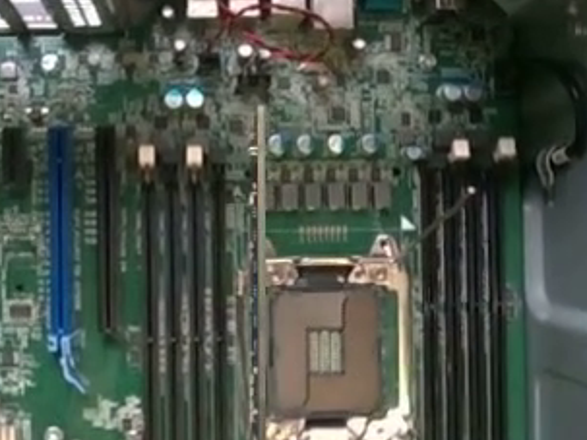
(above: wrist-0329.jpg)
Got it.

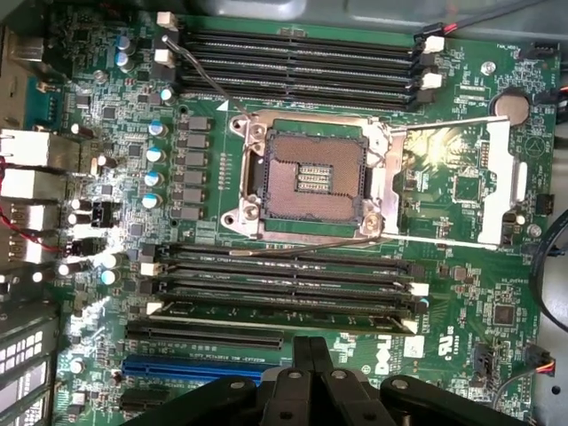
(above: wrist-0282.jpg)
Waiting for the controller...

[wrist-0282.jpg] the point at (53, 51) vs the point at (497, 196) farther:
the point at (53, 51)
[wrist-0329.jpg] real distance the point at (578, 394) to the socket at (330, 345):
0.102 m
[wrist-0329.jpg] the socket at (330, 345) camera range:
0.346 m
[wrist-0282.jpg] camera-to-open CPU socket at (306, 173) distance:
0.207 m
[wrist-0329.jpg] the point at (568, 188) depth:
0.330 m
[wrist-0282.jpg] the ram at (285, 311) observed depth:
0.197 m
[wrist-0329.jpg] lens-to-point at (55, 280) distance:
0.323 m
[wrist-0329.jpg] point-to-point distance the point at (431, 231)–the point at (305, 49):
0.100 m
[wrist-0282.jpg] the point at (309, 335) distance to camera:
0.208 m
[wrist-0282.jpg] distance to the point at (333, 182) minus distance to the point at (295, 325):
0.029 m
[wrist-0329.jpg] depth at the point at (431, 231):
0.353 m
